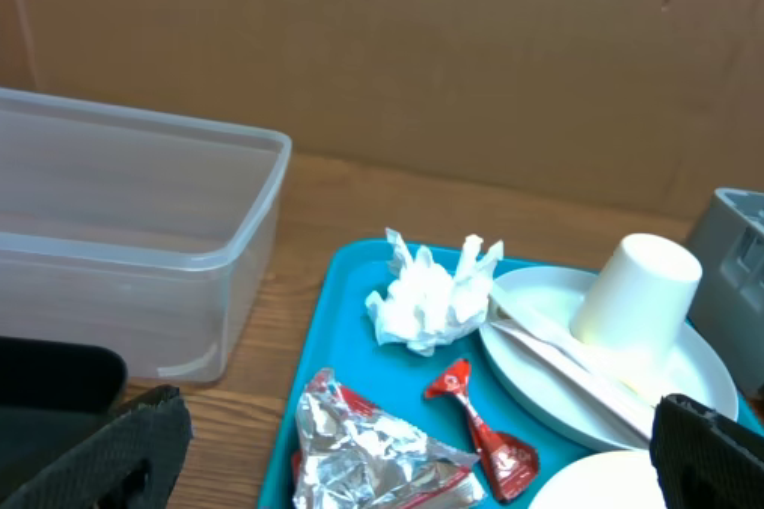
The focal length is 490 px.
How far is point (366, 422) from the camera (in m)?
0.257
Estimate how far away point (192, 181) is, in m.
0.396
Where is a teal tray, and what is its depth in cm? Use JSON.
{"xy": [385, 372], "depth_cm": 32.0}
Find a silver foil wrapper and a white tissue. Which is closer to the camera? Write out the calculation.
Silver foil wrapper: pixel (375, 464), depth ≈ 23.4 cm
White tissue: pixel (431, 312), depth ≈ 32.6 cm
Depths: 23.4 < 32.6
Closer: silver foil wrapper
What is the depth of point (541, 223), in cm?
56.4
